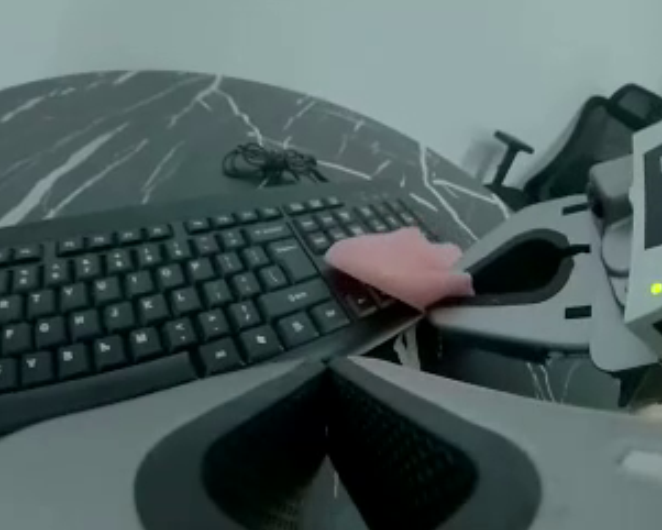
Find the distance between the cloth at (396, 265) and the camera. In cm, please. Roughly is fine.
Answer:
22
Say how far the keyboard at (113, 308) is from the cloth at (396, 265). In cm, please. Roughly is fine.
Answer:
17
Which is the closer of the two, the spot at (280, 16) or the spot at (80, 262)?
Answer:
spot at (80, 262)
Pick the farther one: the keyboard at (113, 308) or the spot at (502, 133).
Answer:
spot at (502, 133)
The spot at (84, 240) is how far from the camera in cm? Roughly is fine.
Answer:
19
